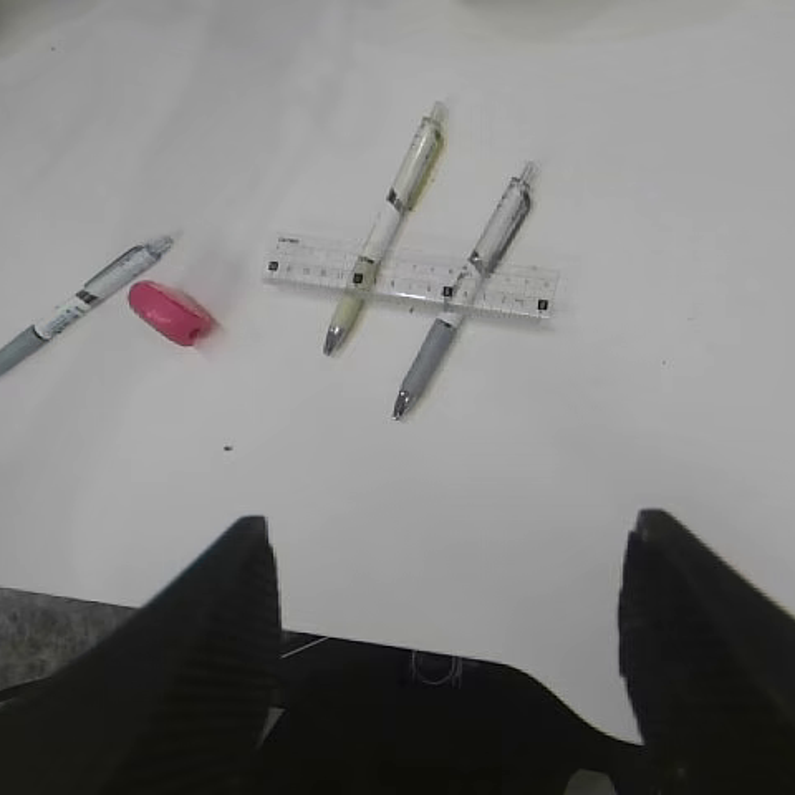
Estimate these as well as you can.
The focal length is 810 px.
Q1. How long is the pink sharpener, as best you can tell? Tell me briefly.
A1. At full length, the pink sharpener measures close to 4cm.

